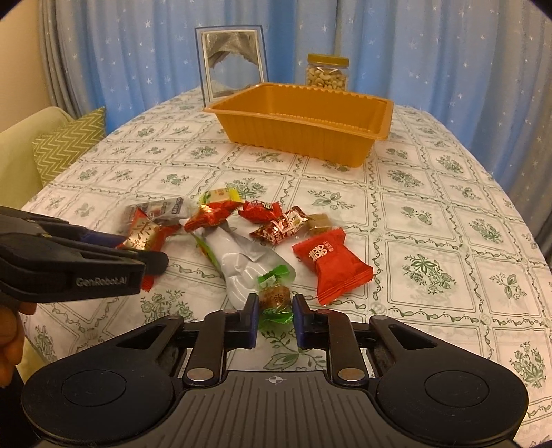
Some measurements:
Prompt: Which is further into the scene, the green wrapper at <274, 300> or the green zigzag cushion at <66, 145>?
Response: the green zigzag cushion

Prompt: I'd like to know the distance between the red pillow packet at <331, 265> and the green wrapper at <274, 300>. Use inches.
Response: approximately 2.4 in

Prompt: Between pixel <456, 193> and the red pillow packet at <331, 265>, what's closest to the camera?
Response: the red pillow packet at <331, 265>

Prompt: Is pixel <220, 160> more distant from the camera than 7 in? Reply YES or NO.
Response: YES

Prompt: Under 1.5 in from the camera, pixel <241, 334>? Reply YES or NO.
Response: NO

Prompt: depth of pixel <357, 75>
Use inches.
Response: approximately 28.0 in

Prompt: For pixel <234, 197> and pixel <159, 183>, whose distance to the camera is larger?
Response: pixel <159, 183>

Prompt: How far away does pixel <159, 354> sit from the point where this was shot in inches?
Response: approximately 2.5 in

